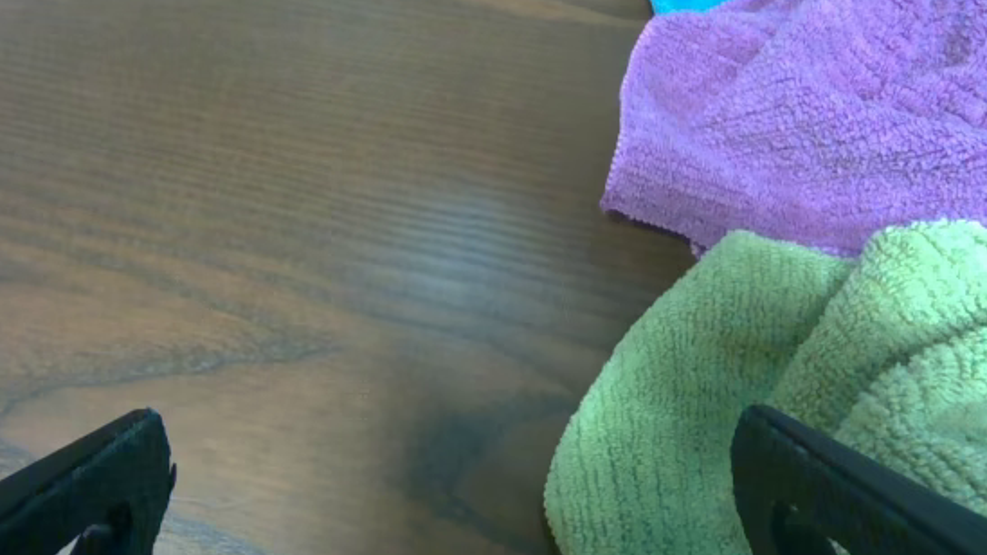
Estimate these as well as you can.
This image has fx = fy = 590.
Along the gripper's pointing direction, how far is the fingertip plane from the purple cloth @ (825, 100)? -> About 0.116 m, forward only.
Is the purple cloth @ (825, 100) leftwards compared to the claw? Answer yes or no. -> No.
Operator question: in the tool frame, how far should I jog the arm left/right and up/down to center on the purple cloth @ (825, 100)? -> Shift 0.122 m right and 0.035 m up.
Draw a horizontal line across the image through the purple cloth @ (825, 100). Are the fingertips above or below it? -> The fingertips appear below the purple cloth @ (825, 100) in the image.
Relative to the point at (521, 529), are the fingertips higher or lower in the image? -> In the image, the fingertips appear higher than the point at (521, 529).
